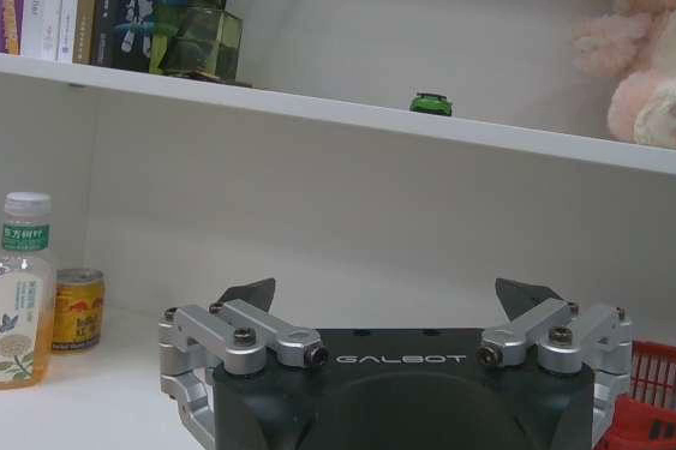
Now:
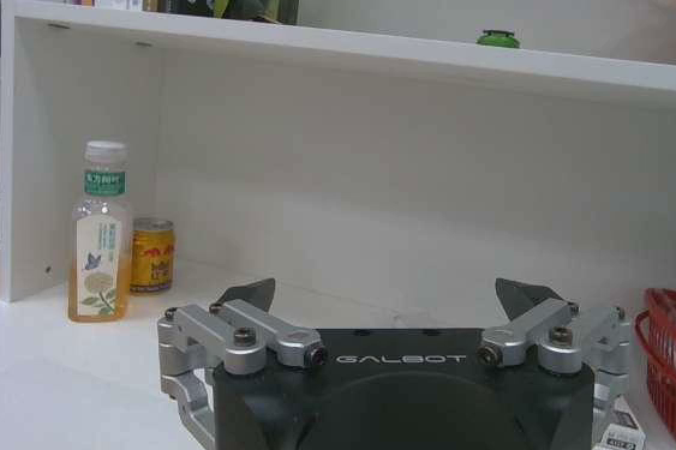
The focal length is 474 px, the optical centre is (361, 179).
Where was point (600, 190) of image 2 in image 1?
[532, 238]
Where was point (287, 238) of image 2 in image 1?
[226, 285]
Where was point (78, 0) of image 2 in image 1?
[2, 44]
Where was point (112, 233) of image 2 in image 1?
[31, 291]
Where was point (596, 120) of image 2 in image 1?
[527, 172]
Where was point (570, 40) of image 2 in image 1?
[502, 95]
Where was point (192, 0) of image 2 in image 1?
[127, 49]
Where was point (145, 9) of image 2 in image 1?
[76, 57]
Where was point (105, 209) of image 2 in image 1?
[24, 265]
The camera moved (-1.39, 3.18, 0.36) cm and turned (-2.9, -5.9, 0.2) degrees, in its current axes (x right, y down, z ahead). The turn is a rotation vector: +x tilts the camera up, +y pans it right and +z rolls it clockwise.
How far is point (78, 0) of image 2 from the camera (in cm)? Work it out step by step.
Same point in image 1: (2, 44)
Lens distortion: small
With the camera's turn undone = (2, 44) rotated by (2.9, 5.9, -0.2) degrees = (68, 29)
Disparity in y = 29 − 0 = 29 px
Pixels from centre = 29 − 179 = -150 px
Depth = (focal length × move down − pixels from centre × move ahead) ÷ disparity = (474 × 3.18 − (-150) × 0.36) ÷ 29 = (1507.32 − (-54)) ÷ 29 = 1561.32 ÷ 29 = 53.8 cm
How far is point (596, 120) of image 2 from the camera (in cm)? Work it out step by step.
Same point in image 1: (527, 172)
Lens distortion: small
With the camera's turn undone = (527, 172) rotated by (2.9, 5.9, -0.2) degrees = (584, 146)
Disparity in y = 146 − 120 = 26 px
Pixels from centre = 146 − 179 = -33 px
Depth = (focal length × move down − pixels from centre × move ahead) ÷ disparity = (474 × 3.18 − (-33) × 0.36) ÷ 26 = (1507.32 − (-11.88)) ÷ 26 = 1519.2 ÷ 26 = 58.4 cm
